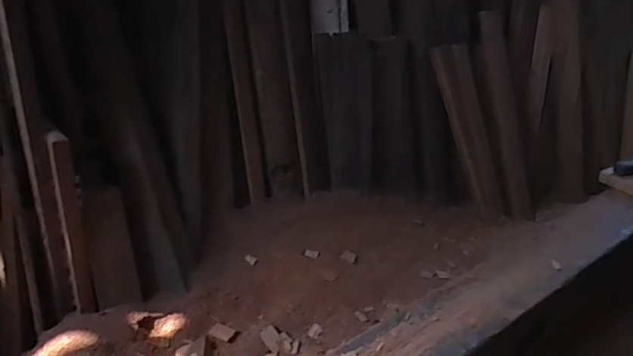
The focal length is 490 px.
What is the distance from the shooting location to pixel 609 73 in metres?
2.010

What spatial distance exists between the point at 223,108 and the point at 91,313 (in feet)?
2.310

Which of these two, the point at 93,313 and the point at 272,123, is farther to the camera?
the point at 272,123

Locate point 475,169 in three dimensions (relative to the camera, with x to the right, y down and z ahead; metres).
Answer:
(0.596, -0.033, 1.825)

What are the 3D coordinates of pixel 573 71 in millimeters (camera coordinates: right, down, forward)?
(1018, -421, 1922)

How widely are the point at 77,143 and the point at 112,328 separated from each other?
0.502 m

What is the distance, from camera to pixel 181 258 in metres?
1.433

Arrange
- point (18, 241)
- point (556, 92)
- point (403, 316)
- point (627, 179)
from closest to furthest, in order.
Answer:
point (403, 316) → point (18, 241) → point (627, 179) → point (556, 92)

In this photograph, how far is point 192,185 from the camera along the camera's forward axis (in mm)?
1474

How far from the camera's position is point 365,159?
64.24 inches

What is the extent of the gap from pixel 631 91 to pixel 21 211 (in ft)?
7.693

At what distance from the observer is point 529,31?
1.935 meters

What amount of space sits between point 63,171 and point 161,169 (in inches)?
11.16

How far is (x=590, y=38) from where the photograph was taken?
1911mm

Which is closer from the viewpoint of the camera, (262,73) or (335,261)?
(335,261)

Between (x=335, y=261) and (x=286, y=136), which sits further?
(x=286, y=136)

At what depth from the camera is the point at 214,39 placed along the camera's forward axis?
1.467 meters

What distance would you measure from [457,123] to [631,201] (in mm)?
615

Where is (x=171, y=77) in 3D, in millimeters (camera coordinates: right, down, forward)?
(-423, -293, 1417)

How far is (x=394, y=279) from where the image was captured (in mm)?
1405

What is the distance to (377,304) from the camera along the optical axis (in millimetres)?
1322

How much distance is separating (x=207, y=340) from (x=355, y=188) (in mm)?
672

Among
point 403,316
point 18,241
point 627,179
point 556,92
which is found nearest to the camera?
point 403,316
